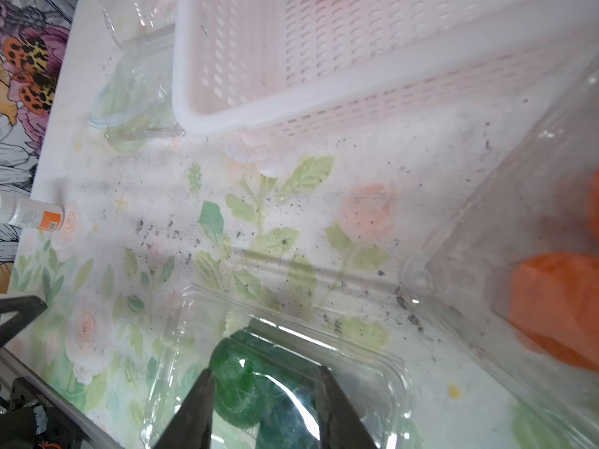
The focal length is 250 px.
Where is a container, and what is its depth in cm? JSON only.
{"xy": [287, 69], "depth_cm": 25.7}
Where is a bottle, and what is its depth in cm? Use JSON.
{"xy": [18, 211], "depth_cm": 37.6}
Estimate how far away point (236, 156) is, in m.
0.277
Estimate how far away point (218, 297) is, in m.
0.260
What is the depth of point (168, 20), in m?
0.377
